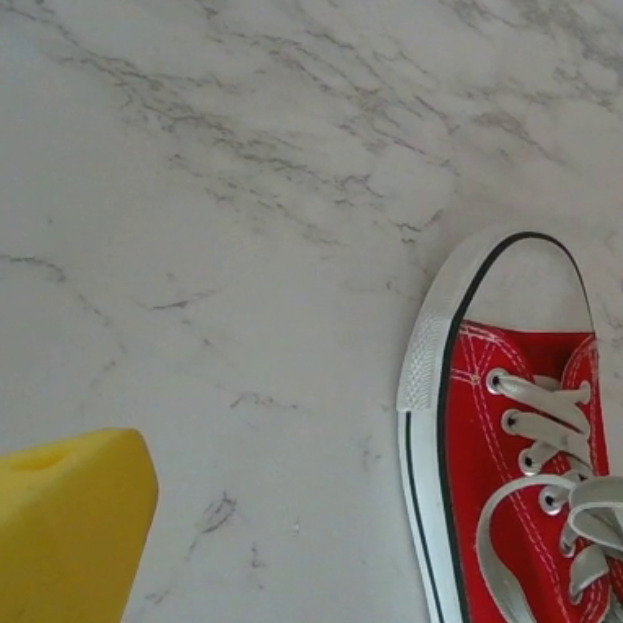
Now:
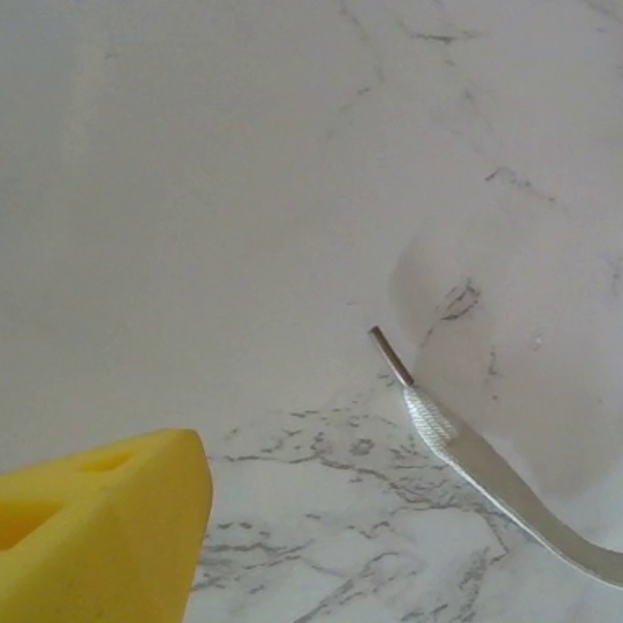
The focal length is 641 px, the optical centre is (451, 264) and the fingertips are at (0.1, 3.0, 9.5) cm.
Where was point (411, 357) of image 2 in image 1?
[176, 573]
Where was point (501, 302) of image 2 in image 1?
[257, 503]
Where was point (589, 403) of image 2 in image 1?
[354, 566]
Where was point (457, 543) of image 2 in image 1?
out of view
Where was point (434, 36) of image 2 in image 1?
[170, 304]
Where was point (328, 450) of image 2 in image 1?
out of view
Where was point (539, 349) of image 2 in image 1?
[298, 534]
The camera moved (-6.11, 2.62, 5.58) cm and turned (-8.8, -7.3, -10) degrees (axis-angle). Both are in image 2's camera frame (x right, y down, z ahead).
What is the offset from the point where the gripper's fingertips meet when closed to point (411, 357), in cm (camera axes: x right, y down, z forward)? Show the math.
In image 1: (176, 573)
Lens distortion: small
Without the rotation = (176, 573) rotated by (8.8, 7.3, 10) degrees = (244, 409)
Disparity in x = 244 - 411 = -167 px
Pixels from centre = 244 - 451 = -207 px
Depth = (focal length · move right - pixels from centre · move ahead) / disparity = (641 · (-6.11) - (-207) · 5.58) / (-167) = (-3916.51 - (-1155.06)) / (-167) = -2761.45 / (-167) = 16.5 cm
Right of the camera = (x - centre x) · depth / focal length = (411 - 451) · 16.5 / 641 = -1.0 cm
Down from the camera = (y - centre y) · depth / focal length = (357 - 264) · 16.5 / 641 = 2.4 cm
Offset = (right, down, depth) - fingertips = (-1.0, 2.4, 16.5) - (0.1, 3.0, 9.5) = (-1.1, -0.6, 7.0) cm
Would the fingertips close on that exact spot? no
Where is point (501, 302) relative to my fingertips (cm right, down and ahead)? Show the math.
In image 1: (257, 503)
Lens distortion: small
Without the rotation = (257, 503) rotated by (8.8, 7.3, 10) degrees = (322, 364)
Disparity in x = 322 - 501 = -179 px
Pixels from centre = 322 - 451 = -129 px
Depth = (focal length · move right - pixels from centre · move ahead) / disparity = (641 · (-6.11) - (-129) · 5.58) / (-179) = (-3916.51 - (-719.82)) / (-179) = -3196.69 / (-179) = 17.9 cm
Right of the camera = (x - centre x) · depth / focal length = (501 - 451) · 17.9 / 641 = 1.4 cm
Down from the camera = (y - centre y) · depth / focal length = (302 - 264) · 17.9 / 641 = 1.1 cm
Offset = (right, down, depth) - fingertips = (1.4, 1.1, 17.9) - (0.1, 3.0, 9.5) = (1.3, -1.9, 8.4) cm
Would the fingertips close on that exact spot? no
